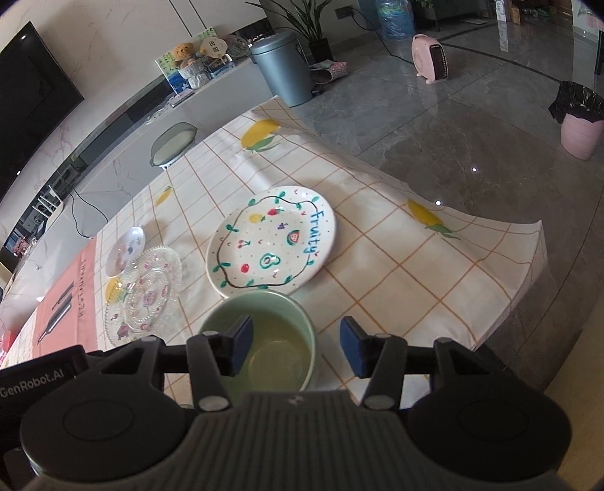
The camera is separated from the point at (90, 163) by 1.331m.
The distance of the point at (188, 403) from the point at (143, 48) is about 1.723m.
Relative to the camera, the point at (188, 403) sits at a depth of 0.225m.
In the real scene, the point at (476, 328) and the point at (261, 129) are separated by 0.435m, point to point.
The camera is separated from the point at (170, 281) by 0.322m.
